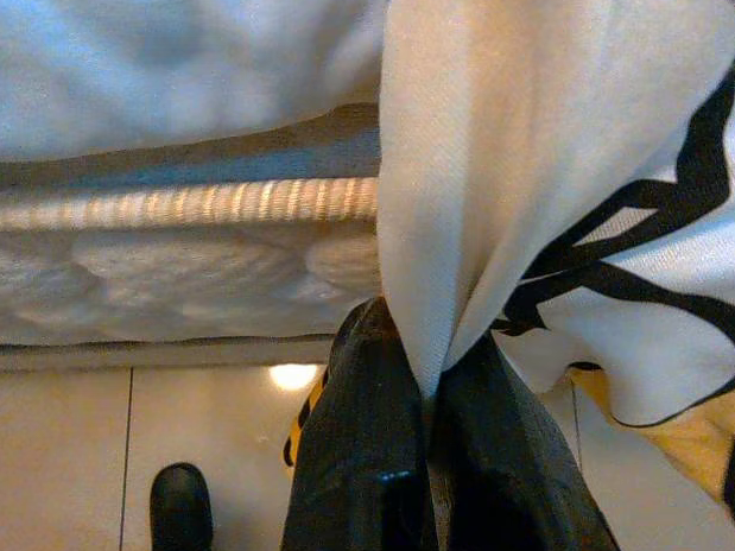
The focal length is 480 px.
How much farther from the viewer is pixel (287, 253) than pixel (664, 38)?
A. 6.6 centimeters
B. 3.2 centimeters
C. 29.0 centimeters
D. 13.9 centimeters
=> D
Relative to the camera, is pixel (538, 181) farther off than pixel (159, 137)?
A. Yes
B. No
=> B
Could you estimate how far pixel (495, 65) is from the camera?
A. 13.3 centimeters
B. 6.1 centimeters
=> B
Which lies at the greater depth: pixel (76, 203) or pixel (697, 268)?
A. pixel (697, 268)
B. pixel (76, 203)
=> B
